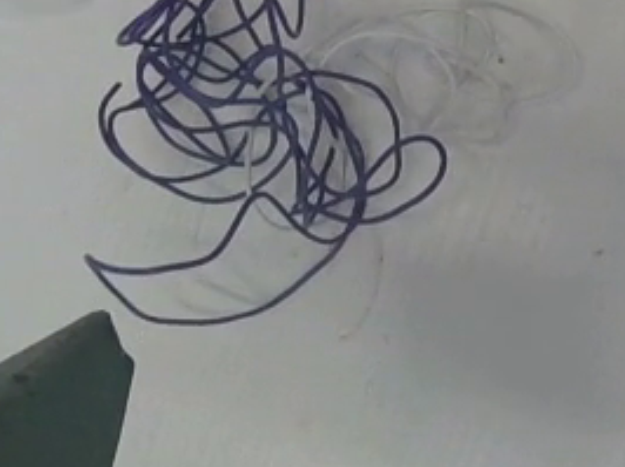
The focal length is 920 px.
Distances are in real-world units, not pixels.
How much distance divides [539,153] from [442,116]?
33 mm

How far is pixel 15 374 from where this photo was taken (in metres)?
0.115

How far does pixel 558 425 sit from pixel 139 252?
0.151 m

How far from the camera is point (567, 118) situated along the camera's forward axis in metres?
0.283

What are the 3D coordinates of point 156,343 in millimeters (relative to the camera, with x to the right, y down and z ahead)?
(-52, 38, 320)

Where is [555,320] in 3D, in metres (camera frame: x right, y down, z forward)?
(0.077, 0.027, 0.283)

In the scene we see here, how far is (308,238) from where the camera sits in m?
0.306

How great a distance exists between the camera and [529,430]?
28.5 cm

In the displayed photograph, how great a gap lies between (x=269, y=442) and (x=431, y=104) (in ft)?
0.406

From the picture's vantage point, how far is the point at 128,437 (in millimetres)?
322

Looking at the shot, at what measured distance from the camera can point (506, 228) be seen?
0.287 metres

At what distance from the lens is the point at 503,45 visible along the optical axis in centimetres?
28.8

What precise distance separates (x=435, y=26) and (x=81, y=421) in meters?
0.201

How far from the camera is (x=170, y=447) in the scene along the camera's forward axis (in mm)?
318

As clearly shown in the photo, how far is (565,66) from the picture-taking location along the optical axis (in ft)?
0.928

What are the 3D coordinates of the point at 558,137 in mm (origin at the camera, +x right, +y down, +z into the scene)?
(78, -30, 283)

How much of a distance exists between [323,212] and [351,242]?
0.014m
